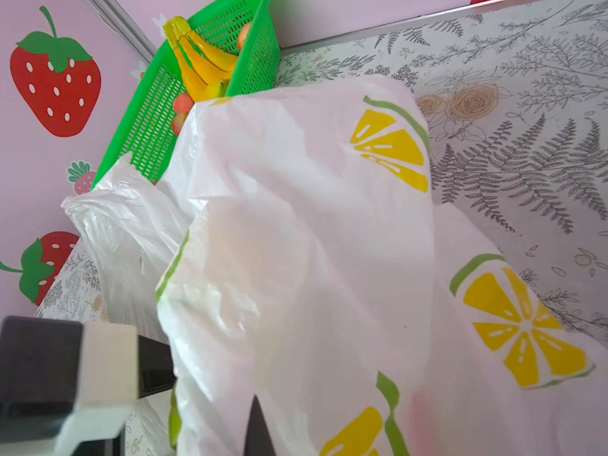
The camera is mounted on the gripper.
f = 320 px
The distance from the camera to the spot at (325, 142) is 16 cm.
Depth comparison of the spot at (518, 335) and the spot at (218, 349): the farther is the spot at (518, 335).
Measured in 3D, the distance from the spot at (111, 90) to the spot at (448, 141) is 70 cm.
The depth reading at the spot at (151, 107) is 53 cm.
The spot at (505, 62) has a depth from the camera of 34 cm.
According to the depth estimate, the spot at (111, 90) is 67 cm from the camera.
